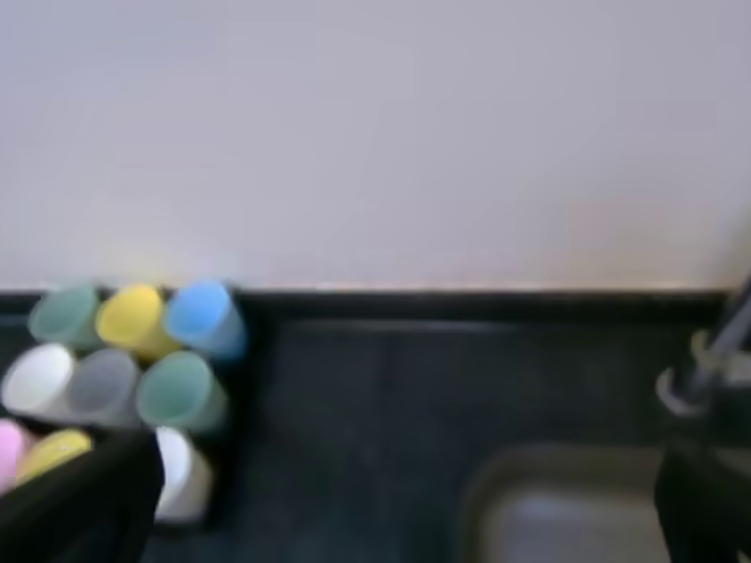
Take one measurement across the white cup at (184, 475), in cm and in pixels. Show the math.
Actual size ≈ 8.1 cm
Edges: (183, 523), (185, 435)
Apparent size = √((185 - 183)² + (523 - 435)²) = 88 px
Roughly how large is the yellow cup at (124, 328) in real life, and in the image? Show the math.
Actual size ≈ 7.2 cm
Edges: (101, 338), (163, 314)
Apparent size = √((163 - 101)² + (338 - 314)²) = 66 px
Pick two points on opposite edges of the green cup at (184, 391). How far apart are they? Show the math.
Actual size ≈ 8.9 cm
Edges: (139, 383), (227, 400)
Apparent size = √((227 - 139)² + (400 - 383)²) = 90 px
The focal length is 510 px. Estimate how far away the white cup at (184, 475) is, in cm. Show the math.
Depth = focal length · actual size / apparent size = 510 · 8.1 / 88 = 46.9 cm
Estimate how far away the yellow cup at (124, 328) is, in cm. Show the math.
Depth = focal length · actual size / apparent size = 510 · 7.2 / 66 = 55.6 cm
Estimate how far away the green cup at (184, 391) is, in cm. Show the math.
Depth = focal length · actual size / apparent size = 510 · 8.9 / 90 = 50.4 cm
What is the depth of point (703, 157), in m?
0.38
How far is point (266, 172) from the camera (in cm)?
43.9
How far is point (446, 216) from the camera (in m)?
0.46
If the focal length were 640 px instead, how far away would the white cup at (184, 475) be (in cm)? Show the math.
Depth = focal length · actual size / apparent size = 640 · 8.1 / 88 = 58.9 cm
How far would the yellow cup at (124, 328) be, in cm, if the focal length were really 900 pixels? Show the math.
Depth = focal length · actual size / apparent size = 900 · 7.2 / 66 = 98.2 cm
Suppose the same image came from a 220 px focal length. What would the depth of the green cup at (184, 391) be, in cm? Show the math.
Depth = focal length · actual size / apparent size = 220 · 8.9 / 90 = 21.8 cm
